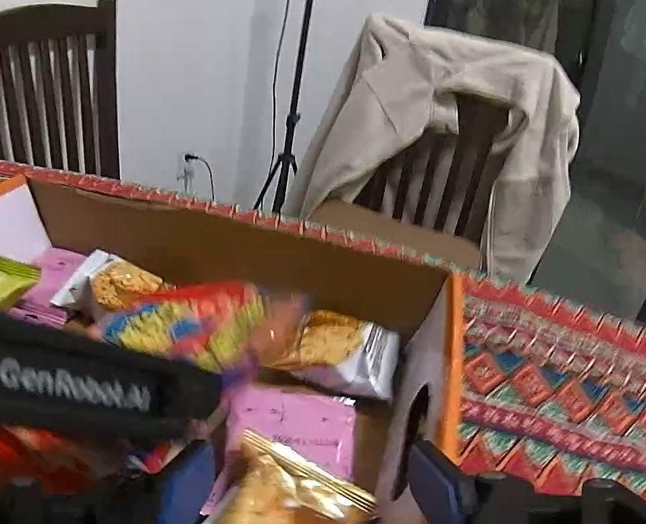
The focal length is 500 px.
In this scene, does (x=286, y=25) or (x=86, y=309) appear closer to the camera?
(x=86, y=309)

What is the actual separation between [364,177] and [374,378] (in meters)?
0.870

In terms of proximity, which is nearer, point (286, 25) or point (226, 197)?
point (286, 25)

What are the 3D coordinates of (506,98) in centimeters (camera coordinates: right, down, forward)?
(37.5, -34.8, 95.2)

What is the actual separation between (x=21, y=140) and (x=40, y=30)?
0.218m

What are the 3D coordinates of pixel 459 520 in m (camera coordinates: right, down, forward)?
(0.027, 0.049, 0.085)

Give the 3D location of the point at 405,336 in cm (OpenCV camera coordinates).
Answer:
(5.3, 4.7, 31.4)

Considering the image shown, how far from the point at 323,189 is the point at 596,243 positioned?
4.637ft

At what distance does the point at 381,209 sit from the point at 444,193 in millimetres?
152

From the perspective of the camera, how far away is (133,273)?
1.012ft

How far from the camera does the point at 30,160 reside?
2.747ft

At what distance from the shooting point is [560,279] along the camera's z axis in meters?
1.968

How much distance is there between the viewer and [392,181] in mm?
1121

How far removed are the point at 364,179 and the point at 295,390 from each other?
2.854 ft

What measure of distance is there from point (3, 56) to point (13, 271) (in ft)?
2.247

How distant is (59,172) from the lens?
0.532 metres

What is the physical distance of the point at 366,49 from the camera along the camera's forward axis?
1.024 metres

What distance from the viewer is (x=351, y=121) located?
1.059 meters

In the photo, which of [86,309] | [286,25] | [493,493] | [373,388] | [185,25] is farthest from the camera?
[286,25]

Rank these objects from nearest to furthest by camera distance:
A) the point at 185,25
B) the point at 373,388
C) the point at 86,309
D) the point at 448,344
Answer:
the point at 448,344
the point at 373,388
the point at 86,309
the point at 185,25

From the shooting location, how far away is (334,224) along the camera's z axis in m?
1.045

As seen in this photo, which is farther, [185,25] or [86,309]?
[185,25]

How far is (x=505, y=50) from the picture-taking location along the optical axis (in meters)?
0.947
